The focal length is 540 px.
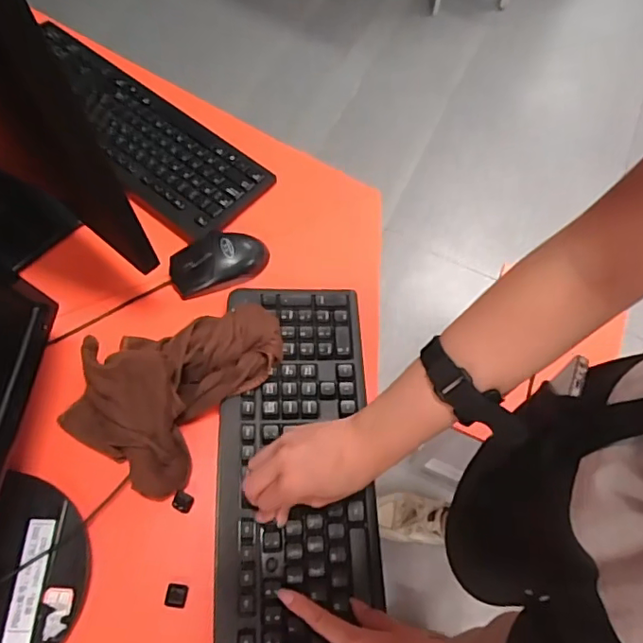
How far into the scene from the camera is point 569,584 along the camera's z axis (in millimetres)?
375

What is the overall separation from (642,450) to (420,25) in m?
2.47

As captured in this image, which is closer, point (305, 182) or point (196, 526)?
point (196, 526)

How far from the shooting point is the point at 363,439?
0.43 m

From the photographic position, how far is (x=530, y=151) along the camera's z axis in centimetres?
200.8

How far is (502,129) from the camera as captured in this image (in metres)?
2.01

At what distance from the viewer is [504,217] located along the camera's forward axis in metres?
1.88

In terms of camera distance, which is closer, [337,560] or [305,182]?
[337,560]

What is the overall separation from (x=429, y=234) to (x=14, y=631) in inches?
58.51

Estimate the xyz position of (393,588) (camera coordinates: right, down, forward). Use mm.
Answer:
(159, 588, 1188)

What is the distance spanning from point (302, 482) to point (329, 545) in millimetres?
96

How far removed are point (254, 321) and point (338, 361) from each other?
0.320 feet

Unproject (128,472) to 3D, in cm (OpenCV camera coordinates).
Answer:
(-18.3, 14.3, 51.0)

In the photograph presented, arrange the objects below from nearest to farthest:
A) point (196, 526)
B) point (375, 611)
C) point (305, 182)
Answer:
point (375, 611) < point (196, 526) < point (305, 182)

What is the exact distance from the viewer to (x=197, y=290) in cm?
59.7

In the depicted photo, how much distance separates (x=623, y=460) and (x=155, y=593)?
0.39 metres

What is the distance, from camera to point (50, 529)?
0.48 metres

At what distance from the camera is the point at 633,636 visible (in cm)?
29.6

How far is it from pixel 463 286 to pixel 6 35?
1.51m

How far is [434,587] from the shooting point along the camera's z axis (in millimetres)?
1186

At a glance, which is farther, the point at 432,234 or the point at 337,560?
the point at 432,234

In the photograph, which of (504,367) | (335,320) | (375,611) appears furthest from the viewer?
(335,320)

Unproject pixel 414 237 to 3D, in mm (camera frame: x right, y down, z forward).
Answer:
(287, -258, 1662)
